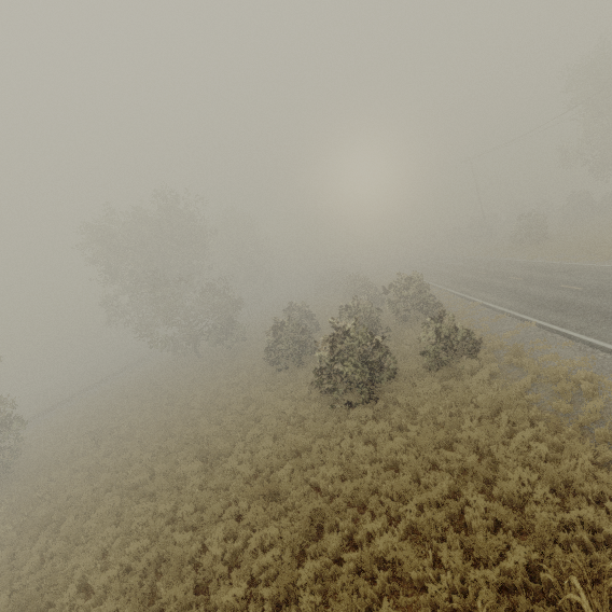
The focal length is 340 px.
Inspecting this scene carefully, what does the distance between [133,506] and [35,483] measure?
9617mm

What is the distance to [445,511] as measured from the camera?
8.06m

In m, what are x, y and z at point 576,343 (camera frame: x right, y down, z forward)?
(10.76, 1.49, 13.53)

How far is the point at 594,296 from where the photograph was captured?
54.6 ft

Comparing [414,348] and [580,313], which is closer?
[580,313]

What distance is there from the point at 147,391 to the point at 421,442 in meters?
29.2

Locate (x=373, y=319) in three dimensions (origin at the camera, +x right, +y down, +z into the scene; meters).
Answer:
(4.20, 0.86, 21.44)

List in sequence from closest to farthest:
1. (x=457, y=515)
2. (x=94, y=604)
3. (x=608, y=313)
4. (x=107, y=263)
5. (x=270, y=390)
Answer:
(x=457, y=515), (x=94, y=604), (x=608, y=313), (x=270, y=390), (x=107, y=263)

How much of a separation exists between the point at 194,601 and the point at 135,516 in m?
6.01

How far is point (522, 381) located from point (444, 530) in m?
6.20

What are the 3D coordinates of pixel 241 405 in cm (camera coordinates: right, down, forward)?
(-357, 556, 1926)

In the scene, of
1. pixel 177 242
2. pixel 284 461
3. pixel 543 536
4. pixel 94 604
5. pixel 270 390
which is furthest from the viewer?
pixel 177 242

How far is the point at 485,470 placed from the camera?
8449 mm

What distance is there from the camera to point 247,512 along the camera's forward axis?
10.9 m

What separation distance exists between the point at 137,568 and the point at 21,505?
37.0 feet

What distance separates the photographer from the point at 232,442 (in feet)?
51.6

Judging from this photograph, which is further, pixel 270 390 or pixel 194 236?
pixel 194 236

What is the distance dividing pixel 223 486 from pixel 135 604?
179 inches

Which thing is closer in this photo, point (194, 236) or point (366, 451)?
point (366, 451)

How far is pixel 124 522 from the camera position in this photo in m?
12.3

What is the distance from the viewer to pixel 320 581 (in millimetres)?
7724

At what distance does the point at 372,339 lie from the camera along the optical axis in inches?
562
